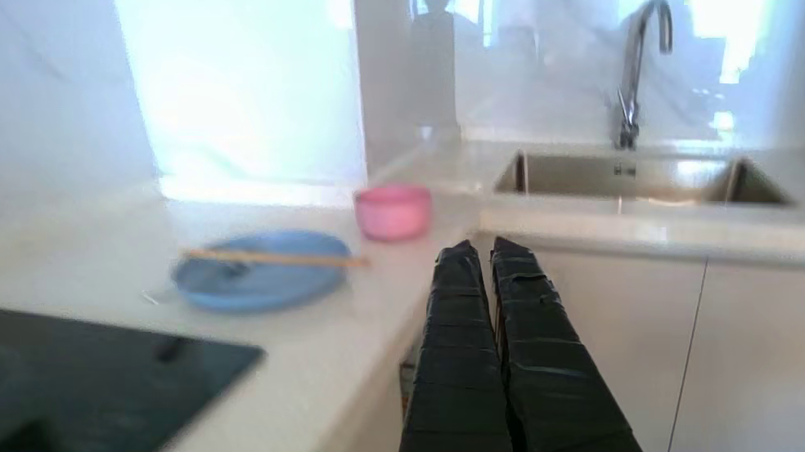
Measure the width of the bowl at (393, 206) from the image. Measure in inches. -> 4.2 inches
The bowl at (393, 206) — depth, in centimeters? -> 81.1 centimeters
